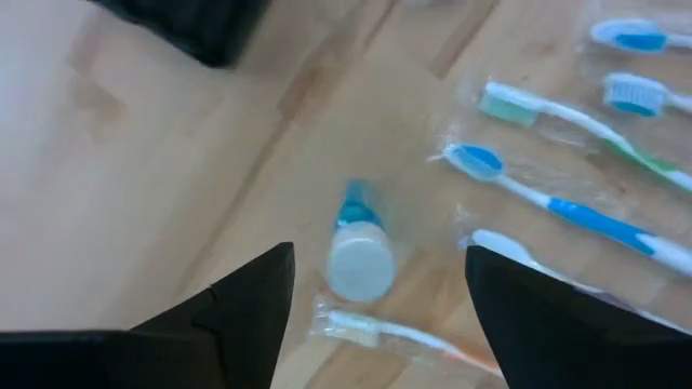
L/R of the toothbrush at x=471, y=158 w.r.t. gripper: right
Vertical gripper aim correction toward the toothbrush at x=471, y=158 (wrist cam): up
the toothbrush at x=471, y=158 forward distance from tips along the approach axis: 7.2 cm
